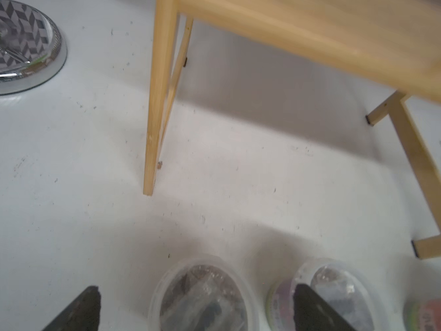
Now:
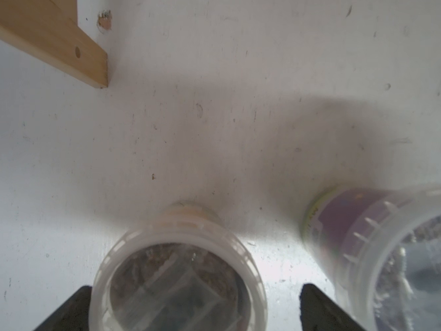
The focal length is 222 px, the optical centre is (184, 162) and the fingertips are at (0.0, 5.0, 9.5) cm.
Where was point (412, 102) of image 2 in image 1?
[311, 237]
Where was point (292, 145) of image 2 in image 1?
[255, 250]
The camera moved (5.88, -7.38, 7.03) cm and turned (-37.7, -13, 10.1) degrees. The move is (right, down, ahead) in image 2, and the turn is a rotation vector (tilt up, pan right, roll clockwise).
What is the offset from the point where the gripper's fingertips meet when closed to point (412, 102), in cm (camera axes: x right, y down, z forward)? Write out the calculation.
Match in image 1: (311, 237)
Lens distortion: small, but non-square pixels can throw off triangulation
Depth: about 13.1 cm
Right of the camera: about 13.4 cm
Down from the camera: about -3.4 cm
Offset = (right, down, depth) - fingertips = (13.4, -3.4, 13.1) - (0.0, 5.0, 9.5) = (13.4, -8.4, 3.6) cm
Would closing now pinch that exact spot? no
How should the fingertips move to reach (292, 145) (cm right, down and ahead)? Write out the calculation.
Match in image 1: (255, 250)
Lens distortion: small, but non-square pixels can throw off triangulation
Depth: about 13.7 cm
Right of the camera = (x - centre x) * depth / focal length = (292 - 184) * 13.7 / 222 = 6.7 cm
Down from the camera = (y - centre y) * depth / focal length = (145 - 162) * 13.7 / 222 = -1.0 cm
Offset = (right, down, depth) - fingertips = (6.7, -1.0, 13.7) - (0.0, 5.0, 9.5) = (6.7, -6.0, 4.2) cm
Would closing now pinch that exact spot? no
